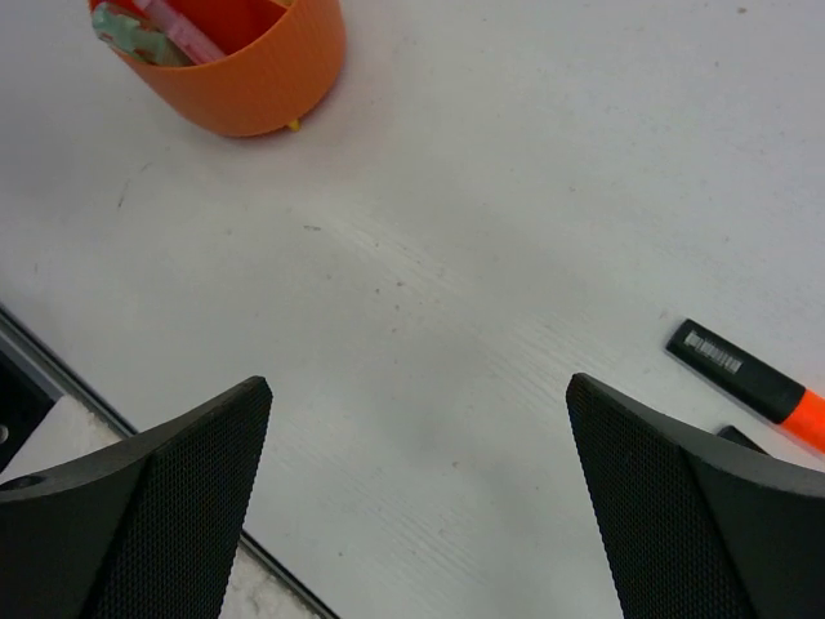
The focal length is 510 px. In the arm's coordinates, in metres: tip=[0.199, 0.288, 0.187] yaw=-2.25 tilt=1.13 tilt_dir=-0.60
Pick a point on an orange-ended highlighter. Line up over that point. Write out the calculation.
Orange-ended highlighter: at (747, 379)
Going straight down, the gripper lands at: (463, 413)
Gap right in the image ≈ 0.165 m
Gap up in the image ≈ 0.018 m
Image right, in the arm's axes = (cos(yaw), sin(yaw)) = (cos(-2.25), sin(-2.25)) = (-0.628, -0.778)
Image up, in the arm's axes = (-sin(yaw), cos(yaw)) = (0.778, -0.628)
Move = gap right · image right + gap up · image up = 0.165 · (-0.628, -0.778) + 0.018 · (0.778, -0.628) = (-0.090, -0.140) m
Target = tip + move = (0.199, 0.288) + (-0.090, -0.140) = (0.109, 0.148) m
Distance to move = √((-0.090)² + (-0.140)²) = 0.166 m
Lined up before moving (within 0.02 m)? 0.166 ≥ 0.02, so no
